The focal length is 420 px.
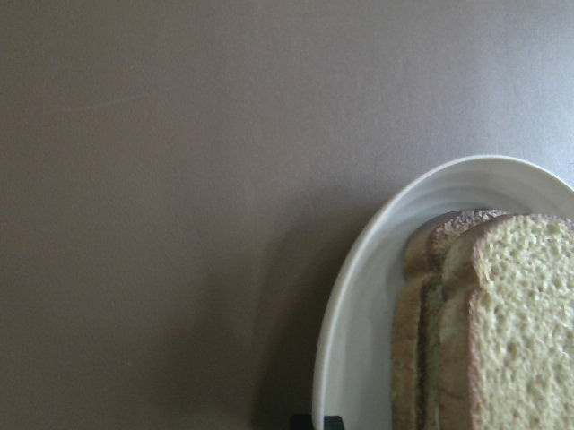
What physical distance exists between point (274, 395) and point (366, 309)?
0.169ft

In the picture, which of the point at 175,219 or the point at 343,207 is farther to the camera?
the point at 343,207

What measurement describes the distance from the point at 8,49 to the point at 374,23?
0.515 ft

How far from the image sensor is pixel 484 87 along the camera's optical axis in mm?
232

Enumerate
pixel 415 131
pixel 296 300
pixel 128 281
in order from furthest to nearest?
1. pixel 415 131
2. pixel 296 300
3. pixel 128 281

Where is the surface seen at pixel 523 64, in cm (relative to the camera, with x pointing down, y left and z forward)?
(-9.1, -14.1, 24.8)

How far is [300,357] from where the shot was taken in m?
0.171

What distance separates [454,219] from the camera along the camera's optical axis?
184 millimetres

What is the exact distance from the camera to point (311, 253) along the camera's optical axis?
17.8 cm

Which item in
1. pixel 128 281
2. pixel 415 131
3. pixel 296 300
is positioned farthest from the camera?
pixel 415 131

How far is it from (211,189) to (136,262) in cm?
3.9

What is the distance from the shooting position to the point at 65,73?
0.147 meters

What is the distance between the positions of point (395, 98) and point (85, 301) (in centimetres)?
16.3

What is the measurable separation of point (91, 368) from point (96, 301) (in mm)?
22

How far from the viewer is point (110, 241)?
0.147 m

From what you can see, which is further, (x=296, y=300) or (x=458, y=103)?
(x=458, y=103)

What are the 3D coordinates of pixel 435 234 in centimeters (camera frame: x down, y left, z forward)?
(0.7, -6.3, 17.8)

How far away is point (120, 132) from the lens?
15.2 cm

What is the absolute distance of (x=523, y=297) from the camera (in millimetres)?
158

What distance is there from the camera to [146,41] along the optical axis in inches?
6.30

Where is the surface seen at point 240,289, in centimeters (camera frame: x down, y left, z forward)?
(2.8, 1.8, 16.4)
